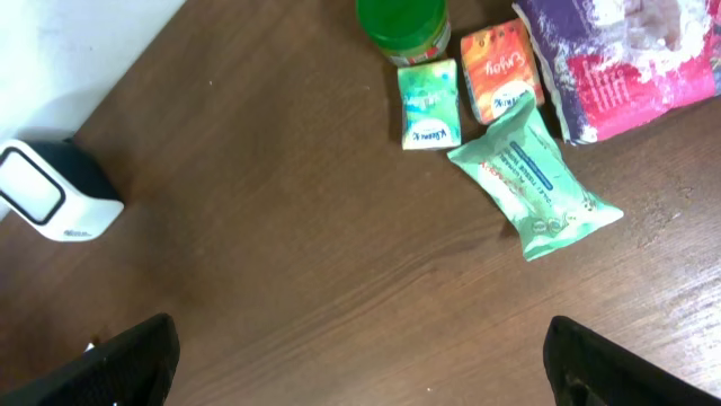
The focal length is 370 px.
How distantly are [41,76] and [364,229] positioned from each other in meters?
0.409

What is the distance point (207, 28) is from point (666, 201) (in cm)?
49.6

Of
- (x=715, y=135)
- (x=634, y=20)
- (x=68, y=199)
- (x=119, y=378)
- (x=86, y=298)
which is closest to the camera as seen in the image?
(x=119, y=378)

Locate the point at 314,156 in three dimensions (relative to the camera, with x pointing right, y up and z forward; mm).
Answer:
(-46, 49, 397)

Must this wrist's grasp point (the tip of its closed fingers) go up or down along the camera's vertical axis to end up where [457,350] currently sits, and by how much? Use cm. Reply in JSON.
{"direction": "down", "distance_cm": 11.2}

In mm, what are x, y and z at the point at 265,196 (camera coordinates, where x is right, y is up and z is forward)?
(-105, 6, 420)

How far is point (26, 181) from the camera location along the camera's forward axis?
43.3 centimetres

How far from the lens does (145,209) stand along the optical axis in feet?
1.578

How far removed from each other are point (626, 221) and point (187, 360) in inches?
20.36

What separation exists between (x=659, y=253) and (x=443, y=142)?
20.1 cm

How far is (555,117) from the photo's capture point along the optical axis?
1.034 ft

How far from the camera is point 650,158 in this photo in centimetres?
29.9

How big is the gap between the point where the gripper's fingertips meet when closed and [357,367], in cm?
33.5

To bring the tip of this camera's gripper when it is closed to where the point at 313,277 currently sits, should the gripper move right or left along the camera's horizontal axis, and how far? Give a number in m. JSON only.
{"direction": "left", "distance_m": 0.048}

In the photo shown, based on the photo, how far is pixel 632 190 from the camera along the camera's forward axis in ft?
0.999

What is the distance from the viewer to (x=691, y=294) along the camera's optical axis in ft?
0.974

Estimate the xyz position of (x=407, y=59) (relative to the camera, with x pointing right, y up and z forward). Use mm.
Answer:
(43, 122, 312)

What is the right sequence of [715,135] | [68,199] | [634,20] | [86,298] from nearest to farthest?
[634,20], [715,135], [68,199], [86,298]

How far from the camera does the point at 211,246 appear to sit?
1.476ft

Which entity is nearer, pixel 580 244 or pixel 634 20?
pixel 634 20

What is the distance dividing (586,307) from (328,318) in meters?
0.252

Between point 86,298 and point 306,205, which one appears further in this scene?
point 86,298

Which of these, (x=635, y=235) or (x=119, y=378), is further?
(x=635, y=235)

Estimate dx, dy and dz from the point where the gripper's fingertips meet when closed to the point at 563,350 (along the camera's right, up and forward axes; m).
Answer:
(0.049, 0.000, -0.009)

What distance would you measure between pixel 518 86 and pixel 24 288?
2.470ft

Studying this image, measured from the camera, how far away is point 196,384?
473 mm

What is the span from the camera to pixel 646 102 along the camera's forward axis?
0.819 feet
